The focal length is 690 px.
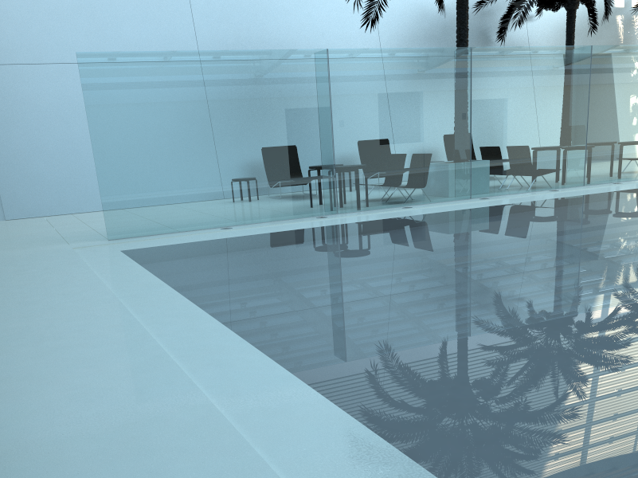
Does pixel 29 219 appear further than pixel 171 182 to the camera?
Yes

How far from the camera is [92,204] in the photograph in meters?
16.7

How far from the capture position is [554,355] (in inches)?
164

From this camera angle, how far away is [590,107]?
14.7m

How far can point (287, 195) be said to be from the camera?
12187 millimetres

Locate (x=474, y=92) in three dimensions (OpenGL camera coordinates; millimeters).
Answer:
(2852, 2611, -13496)

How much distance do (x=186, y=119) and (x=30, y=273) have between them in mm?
3980

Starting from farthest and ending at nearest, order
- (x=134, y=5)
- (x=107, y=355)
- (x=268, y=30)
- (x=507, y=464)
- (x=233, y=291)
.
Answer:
(x=268, y=30) > (x=134, y=5) > (x=233, y=291) > (x=107, y=355) > (x=507, y=464)

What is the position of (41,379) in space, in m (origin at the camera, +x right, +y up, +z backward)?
(-1.72, -0.86, -4.25)

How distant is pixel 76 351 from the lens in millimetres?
4834

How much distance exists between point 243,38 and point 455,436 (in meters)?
16.7

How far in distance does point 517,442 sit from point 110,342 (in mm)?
3162

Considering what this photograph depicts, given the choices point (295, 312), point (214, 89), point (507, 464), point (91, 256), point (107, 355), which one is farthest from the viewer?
point (214, 89)

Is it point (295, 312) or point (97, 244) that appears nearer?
point (295, 312)

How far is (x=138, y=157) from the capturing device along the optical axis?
11150mm

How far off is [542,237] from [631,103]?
25.4 feet

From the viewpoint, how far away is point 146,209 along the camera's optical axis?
36.9 ft

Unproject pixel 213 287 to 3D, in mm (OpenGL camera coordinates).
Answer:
(-1056, -488, -7002)

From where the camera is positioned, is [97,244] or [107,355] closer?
[107,355]

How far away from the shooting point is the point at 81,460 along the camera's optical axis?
3014 mm

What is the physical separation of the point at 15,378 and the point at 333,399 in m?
2.07

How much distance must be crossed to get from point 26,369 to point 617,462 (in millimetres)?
3607

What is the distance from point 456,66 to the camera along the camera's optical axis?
1328 centimetres
